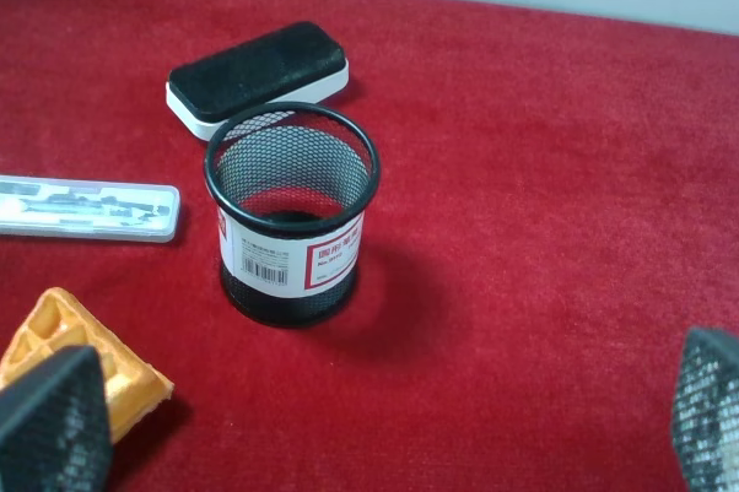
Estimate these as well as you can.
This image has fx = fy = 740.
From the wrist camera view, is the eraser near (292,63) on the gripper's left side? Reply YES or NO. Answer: YES.
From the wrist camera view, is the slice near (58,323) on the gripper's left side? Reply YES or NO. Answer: YES.
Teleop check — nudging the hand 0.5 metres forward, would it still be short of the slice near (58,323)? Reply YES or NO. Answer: NO.
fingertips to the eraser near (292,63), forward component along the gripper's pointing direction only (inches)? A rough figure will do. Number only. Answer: 17
